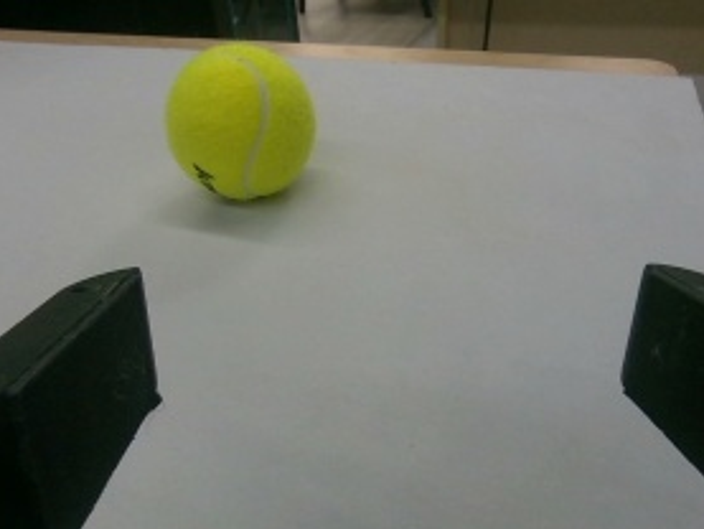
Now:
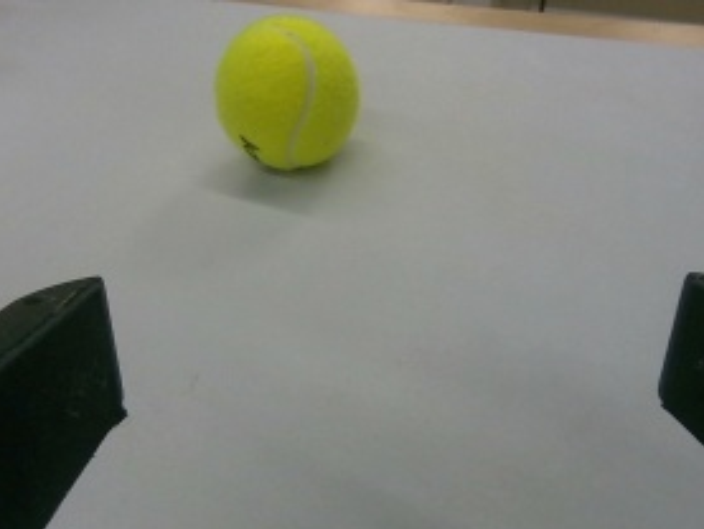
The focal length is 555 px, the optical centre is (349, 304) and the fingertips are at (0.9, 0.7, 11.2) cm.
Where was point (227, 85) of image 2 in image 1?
[178, 113]
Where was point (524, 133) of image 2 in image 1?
[482, 155]
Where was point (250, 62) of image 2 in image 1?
[201, 87]
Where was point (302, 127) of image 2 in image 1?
[258, 152]
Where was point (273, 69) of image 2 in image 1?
[225, 93]
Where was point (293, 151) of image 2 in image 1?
[250, 178]
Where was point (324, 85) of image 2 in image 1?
[278, 108]
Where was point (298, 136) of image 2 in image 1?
[254, 161]
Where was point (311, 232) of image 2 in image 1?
[274, 258]
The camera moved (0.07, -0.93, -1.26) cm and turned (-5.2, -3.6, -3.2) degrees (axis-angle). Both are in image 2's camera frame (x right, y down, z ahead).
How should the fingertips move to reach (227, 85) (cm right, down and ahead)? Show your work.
Match in image 1: (178, 113)
Lens distortion: small
Corrected for the turn = (178, 113) rotated by (5.2, 3.6, 3.2) degrees = (222, 50)
Disparity in y = 50 - 85 = -35 px
Pixels from centre = 50 - 304 = -254 px
Depth = (focal length · move down - pixels from centre · move ahead) / disparity = (555 · (-0.93) - (-254) · (-1.26)) / (-35) = (-516.15 - 320.04) / (-35) = -836.19 / (-35) = 23.9 cm
Right of the camera = (x - centre x) · depth / focal length = (227 - 349) · 23.9 / 555 = -5.3 cm
Down from the camera = (y - centre y) · depth / focal length = (85 - 304) · 23.9 / 555 = -9.4 cm
Offset = (right, down, depth) - fingertips = (-5.3, -9.4, 23.9) - (0.9, 0.7, 11.2) = (-6.2, -10.1, 12.7) cm
Would closing now pinch that exact spot? no
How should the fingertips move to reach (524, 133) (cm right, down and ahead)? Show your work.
Match in image 1: (482, 155)
Lens distortion: small
Corrected for the turn = (482, 155) rotated by (5.2, 3.6, 3.2) degrees = (534, 105)
Disparity in y = 105 - 133 = -28 px
Pixels from centre = 105 - 304 = -199 px
Depth = (focal length · move down - pixels from centre · move ahead) / disparity = (555 · (-0.93) - (-199) · (-1.26)) / (-28) = (-516.15 - 250.74) / (-28) = -766.89 / (-28) = 27.4 cm
Right of the camera = (x - centre x) · depth / focal length = (524 - 349) · 27.4 / 555 = 8.6 cm
Down from the camera = (y - centre y) · depth / focal length = (133 - 304) · 27.4 / 555 = -8.4 cm
Offset = (right, down, depth) - fingertips = (8.6, -8.4, 27.4) - (0.9, 0.7, 11.2) = (7.7, -9.1, 16.2) cm
Would closing now pinch that exact spot? no
